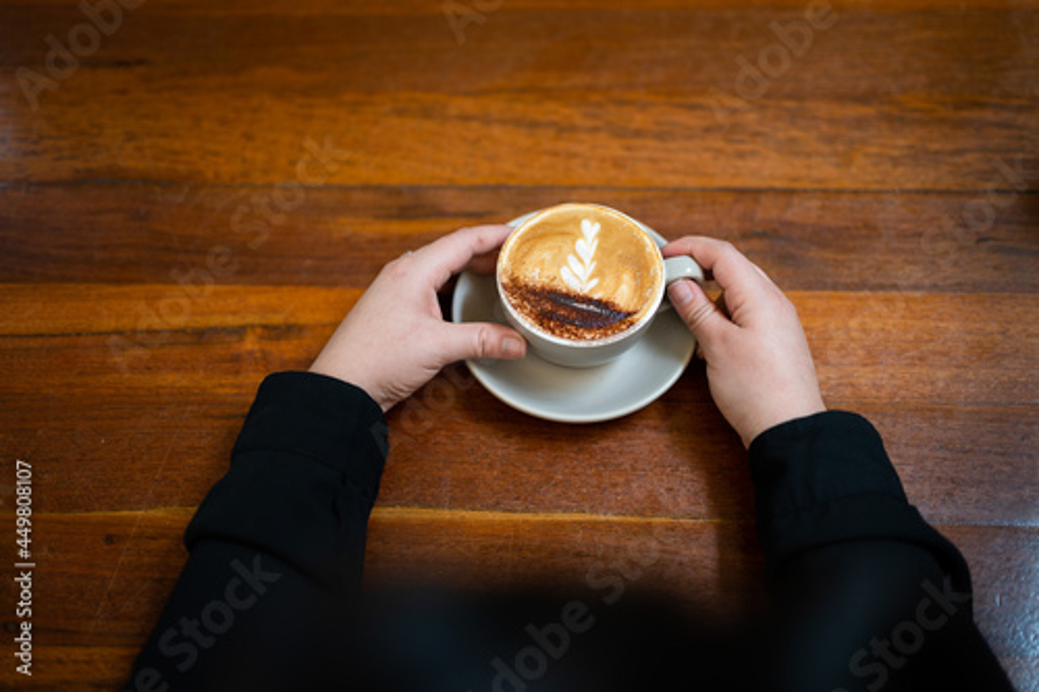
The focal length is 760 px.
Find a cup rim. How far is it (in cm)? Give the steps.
Pixel: (589, 341)
Endpoints: (495, 267), (661, 300)
Apparent span = sqrt((661 - 495)^2 + (300 - 267)^2) = 169 px
Real span ≈ 10.1 cm
Depth = focal length * real span / apparent span = 760 * 10.1 / 169 = 45.4 cm
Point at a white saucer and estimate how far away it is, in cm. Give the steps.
Pixel: (576, 383)
Endpoints: (454, 318), (676, 379)
Apparent span = sqrt((676 - 454)^2 + (379 - 318)^2) = 230 px
Real span ≈ 14.7 cm
Depth = focal length * real span / apparent span = 760 * 14.7 / 230 = 48.6 cm
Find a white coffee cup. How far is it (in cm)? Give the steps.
Pixel: (605, 343)
Endpoints: (524, 337), (697, 264)
Apparent span = sqrt((697 - 524)^2 + (337 - 264)^2) = 188 px
Real span ≈ 11.2 cm
Depth = focal length * real span / apparent span = 760 * 11.2 / 188 = 45.3 cm
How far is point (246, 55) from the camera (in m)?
0.629
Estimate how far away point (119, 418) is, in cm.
50.5
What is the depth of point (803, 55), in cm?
61.3
